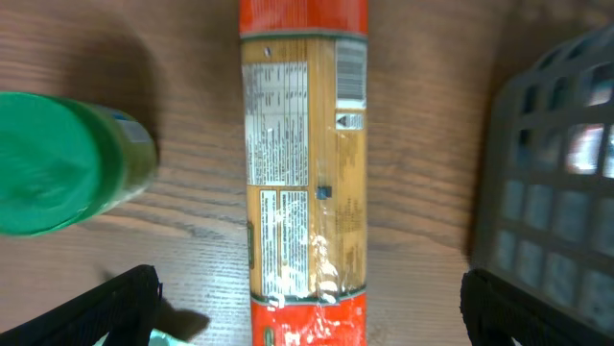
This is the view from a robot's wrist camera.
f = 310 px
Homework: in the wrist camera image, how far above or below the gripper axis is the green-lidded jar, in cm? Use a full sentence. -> Measured in the wrist cam image, the green-lidded jar's vertical distance from the end effector's aim line is 2 centimeters up.
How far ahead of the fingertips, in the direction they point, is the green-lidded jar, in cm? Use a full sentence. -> To be level with the green-lidded jar, the gripper must still advance 6 centimeters.
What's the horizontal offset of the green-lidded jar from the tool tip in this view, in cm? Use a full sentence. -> Lining my fingers up with the green-lidded jar takes a sideways move of 11 centimeters to the left.
